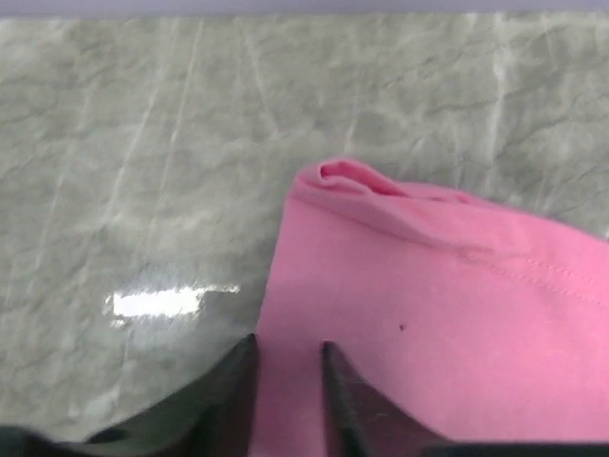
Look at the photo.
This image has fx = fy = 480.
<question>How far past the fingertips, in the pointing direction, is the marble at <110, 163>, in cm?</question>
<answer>4.4 cm forward.</answer>
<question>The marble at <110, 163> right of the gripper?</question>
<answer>Nope.</answer>
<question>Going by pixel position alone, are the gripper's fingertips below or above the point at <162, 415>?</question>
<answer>Above.</answer>
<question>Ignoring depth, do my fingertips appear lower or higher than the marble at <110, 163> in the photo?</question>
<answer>Lower.</answer>
